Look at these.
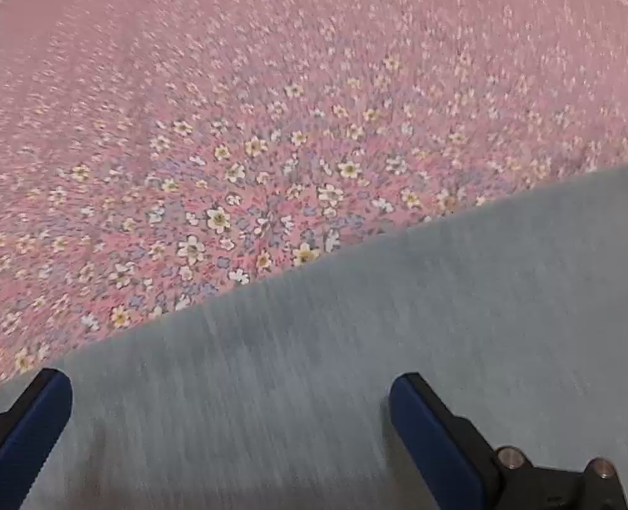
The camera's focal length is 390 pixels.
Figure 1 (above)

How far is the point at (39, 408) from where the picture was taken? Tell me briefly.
The depth of the point at (39, 408) is 2.9 inches.
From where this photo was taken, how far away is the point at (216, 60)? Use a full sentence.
Along the camera's viewing axis, the point at (216, 60) is 9.0 inches out.
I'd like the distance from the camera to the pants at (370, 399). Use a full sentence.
The pants at (370, 399) have a depth from the camera of 4.9 inches.
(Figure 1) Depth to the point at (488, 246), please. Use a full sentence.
Relative to the camera, the point at (488, 246) sits at a depth of 6.1 inches.
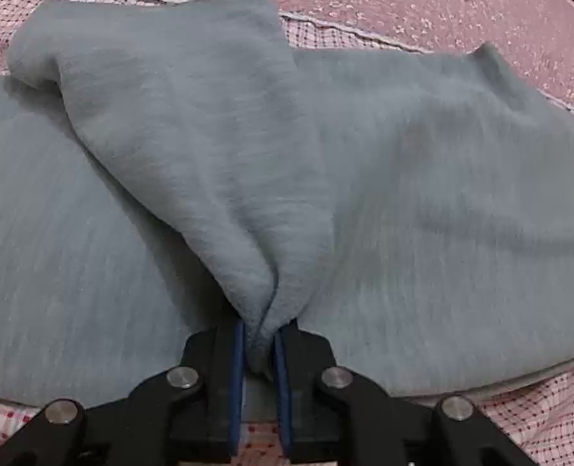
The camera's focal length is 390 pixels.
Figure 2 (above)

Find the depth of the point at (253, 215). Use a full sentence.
From the look of it, the point at (253, 215) is 4.8 inches from the camera.
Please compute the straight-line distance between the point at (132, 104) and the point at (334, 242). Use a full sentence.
The distance from the point at (132, 104) to the point at (334, 242) is 3.5 inches.
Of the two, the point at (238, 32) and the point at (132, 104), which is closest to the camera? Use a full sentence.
Of the point at (132, 104) and the point at (238, 32), the one nearer the lens is the point at (132, 104).
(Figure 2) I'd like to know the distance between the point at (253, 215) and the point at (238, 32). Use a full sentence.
The straight-line distance between the point at (253, 215) and the point at (238, 32) is 4.0 inches.
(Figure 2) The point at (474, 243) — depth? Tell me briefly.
The depth at the point at (474, 243) is 6.1 inches.
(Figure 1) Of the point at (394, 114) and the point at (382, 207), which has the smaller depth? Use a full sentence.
When the point at (394, 114) and the point at (382, 207) are compared by distance to the camera, the closer is the point at (382, 207).
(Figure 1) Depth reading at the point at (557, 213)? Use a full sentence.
The point at (557, 213) appears at a camera distance of 6.5 inches.
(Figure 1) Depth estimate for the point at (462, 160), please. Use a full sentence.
The point at (462, 160) lies at roughly 7.0 inches from the camera.
